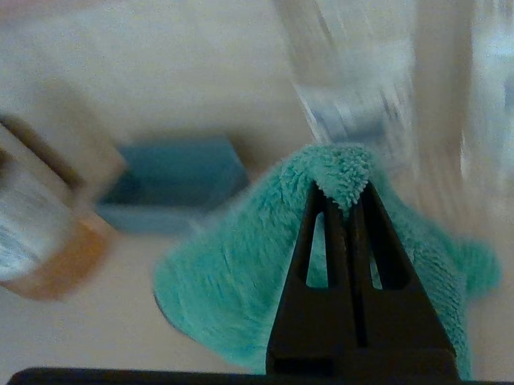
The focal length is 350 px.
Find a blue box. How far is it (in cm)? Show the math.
Location: (172, 181)
Edges: (169, 140), (175, 233)
Size in pixels = √((175 - 169)² + (233 - 140)²) = 93 px
Real size ≈ 6.7 cm
Depth = focal length · real size / size in pixels = 350 · 6.7 / 93 = 25.2 cm
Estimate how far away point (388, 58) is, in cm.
16.4
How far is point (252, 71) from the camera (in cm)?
21.9
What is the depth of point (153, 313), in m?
0.22
